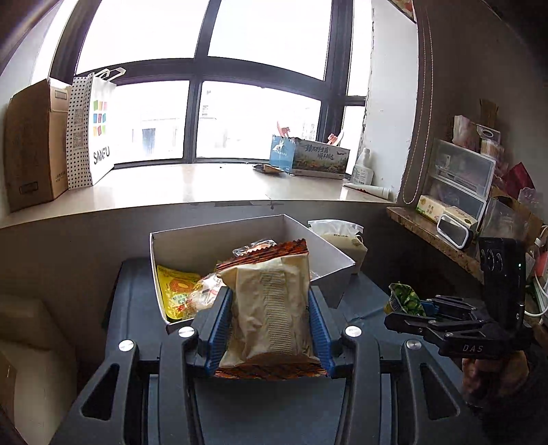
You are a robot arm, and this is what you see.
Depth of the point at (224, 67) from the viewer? 0.718 meters
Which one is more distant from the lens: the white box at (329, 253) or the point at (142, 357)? the white box at (329, 253)
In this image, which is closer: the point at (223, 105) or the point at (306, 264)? the point at (306, 264)
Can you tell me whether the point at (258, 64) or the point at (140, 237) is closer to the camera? the point at (140, 237)
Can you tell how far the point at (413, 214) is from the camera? 0.684 meters
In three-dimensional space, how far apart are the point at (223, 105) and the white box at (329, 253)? 0.875 meters
